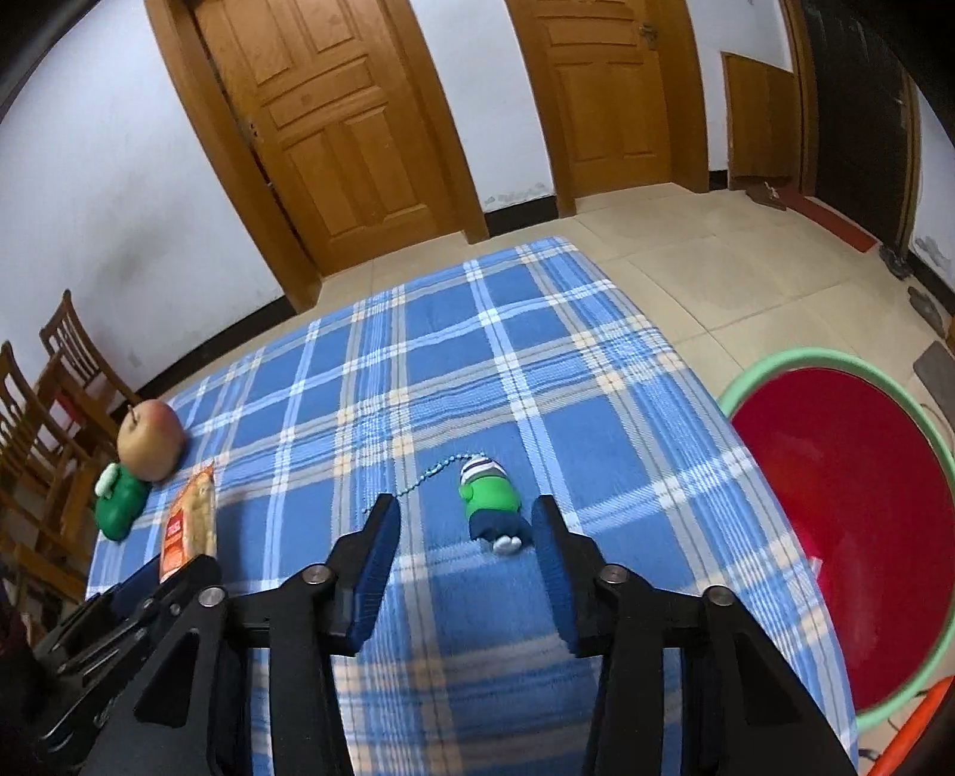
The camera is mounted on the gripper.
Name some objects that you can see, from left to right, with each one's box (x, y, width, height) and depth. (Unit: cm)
snack packet: [159, 464, 57, 119]; 14.3 cm
green plush toy: [459, 455, 73, 100]; 13.9 cm

